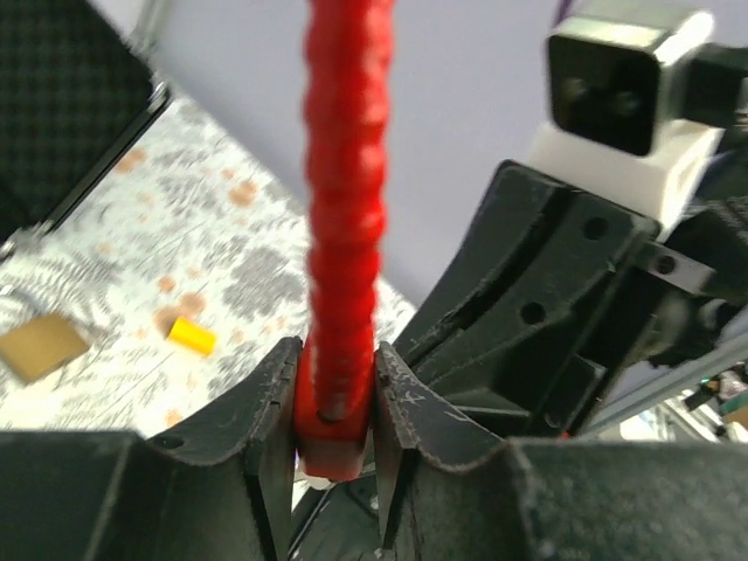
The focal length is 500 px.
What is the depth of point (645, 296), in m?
0.168
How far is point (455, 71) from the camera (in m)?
0.720
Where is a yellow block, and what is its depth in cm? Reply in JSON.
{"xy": [189, 336], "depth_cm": 56.2}
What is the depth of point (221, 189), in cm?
77.7
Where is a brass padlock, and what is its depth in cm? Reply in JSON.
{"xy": [39, 345], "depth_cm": 45.7}
